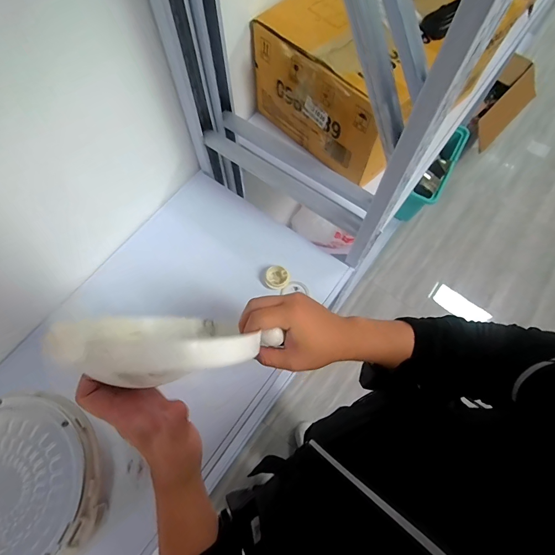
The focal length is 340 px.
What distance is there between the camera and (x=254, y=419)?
1.431 m

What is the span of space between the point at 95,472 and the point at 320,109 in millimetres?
662

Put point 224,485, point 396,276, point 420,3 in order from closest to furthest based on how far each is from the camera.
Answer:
point 420,3
point 224,485
point 396,276

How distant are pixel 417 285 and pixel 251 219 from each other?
1.199 meters

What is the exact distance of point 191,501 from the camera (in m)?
0.320

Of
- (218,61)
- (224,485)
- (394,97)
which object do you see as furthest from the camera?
(224,485)

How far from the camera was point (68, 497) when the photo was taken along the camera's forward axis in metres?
0.364

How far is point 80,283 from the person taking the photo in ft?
2.303

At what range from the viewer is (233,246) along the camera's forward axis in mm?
766

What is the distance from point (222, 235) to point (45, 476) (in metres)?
0.518

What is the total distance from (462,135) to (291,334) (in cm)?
158.0

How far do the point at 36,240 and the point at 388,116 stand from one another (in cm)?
65.8

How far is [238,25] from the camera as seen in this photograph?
66.0 cm

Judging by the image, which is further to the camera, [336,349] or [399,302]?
[399,302]

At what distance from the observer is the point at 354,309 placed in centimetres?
177.5

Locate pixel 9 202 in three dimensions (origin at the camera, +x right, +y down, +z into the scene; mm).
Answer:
(-471, -133, 601)

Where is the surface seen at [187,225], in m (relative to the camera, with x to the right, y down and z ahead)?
(-0.200, -0.115, 0.758)

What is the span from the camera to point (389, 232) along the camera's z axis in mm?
1720

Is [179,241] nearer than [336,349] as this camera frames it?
No

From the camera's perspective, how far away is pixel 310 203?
62.1 centimetres

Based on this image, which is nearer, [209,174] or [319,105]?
[319,105]

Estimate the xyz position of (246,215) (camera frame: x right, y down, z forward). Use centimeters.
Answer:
(-6.9, -13.7, 75.7)

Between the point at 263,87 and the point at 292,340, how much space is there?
1.983 feet
